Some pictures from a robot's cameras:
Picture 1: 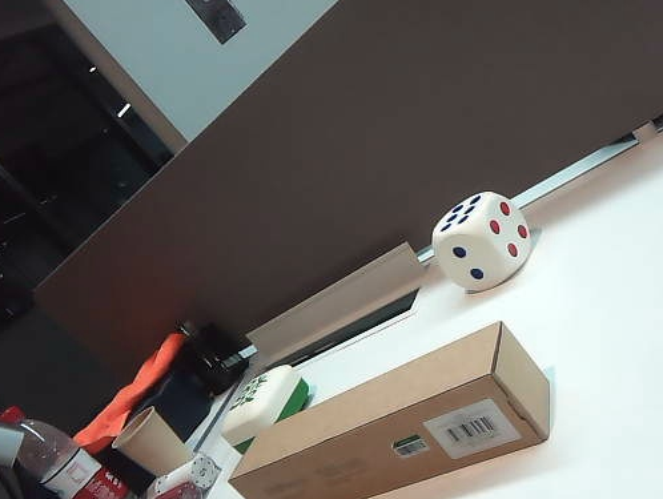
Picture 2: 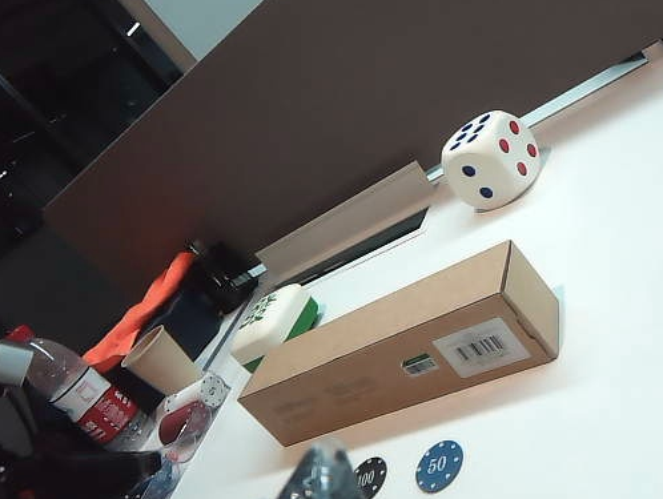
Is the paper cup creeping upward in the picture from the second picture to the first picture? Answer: no
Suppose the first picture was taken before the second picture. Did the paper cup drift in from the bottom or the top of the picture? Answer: the bottom
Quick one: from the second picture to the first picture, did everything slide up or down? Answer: down
